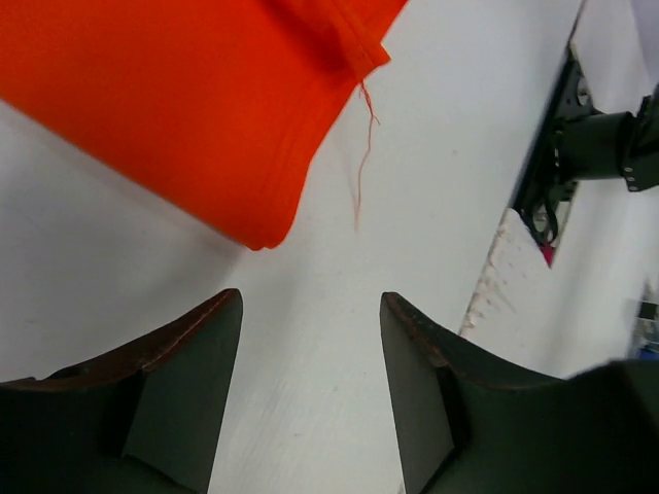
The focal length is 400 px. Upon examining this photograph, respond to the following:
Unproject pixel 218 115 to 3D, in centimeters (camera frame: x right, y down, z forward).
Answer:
(-4.7, -6.1, 17.8)

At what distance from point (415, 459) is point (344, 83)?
187 millimetres

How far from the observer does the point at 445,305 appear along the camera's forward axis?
0.31 meters

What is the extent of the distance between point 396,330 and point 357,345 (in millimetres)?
146

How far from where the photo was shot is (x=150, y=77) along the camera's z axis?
16.0 centimetres

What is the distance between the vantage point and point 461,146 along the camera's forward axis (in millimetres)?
310

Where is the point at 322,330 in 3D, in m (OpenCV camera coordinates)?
(-0.002, 0.046, 0.238)

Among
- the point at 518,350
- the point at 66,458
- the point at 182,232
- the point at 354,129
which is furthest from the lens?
the point at 518,350

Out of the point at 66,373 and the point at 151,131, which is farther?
the point at 151,131

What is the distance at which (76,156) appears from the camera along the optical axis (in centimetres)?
15.5

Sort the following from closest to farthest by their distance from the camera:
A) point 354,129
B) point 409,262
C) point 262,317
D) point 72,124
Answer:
1. point 72,124
2. point 262,317
3. point 354,129
4. point 409,262

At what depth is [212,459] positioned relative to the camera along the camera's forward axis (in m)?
0.12

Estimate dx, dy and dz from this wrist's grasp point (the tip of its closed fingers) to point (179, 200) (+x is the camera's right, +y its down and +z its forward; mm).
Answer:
(-57, -40, 23)

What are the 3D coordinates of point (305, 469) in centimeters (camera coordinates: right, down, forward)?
(-1.2, 12.9, 23.8)

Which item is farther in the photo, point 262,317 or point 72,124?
point 262,317

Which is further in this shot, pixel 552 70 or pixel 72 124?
pixel 552 70

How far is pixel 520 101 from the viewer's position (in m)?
0.36

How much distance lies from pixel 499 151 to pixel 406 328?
29.3cm

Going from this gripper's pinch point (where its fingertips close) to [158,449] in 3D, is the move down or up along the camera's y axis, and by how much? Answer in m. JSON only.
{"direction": "down", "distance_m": 0.021}

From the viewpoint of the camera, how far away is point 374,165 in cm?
25.5

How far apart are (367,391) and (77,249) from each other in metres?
0.19

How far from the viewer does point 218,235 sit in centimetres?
19.4

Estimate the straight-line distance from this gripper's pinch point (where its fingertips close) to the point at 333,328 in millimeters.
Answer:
99

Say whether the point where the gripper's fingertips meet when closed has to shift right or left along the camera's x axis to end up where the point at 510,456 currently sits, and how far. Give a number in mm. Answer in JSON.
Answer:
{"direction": "right", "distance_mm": 30}

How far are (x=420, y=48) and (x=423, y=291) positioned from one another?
0.556 feet

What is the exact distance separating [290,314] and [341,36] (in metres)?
0.14

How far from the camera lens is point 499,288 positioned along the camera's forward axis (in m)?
0.36
